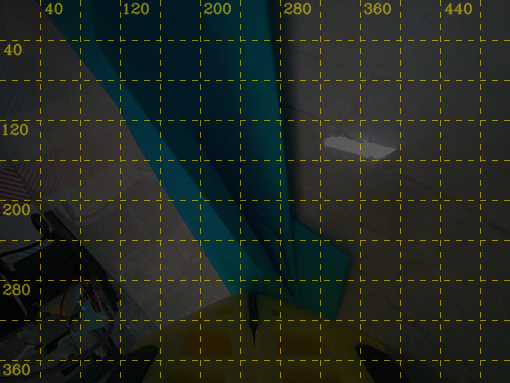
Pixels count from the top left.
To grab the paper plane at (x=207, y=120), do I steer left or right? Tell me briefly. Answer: Confirmed: left.
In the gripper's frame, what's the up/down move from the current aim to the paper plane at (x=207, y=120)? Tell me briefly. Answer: Shift 0.056 m up to line up.
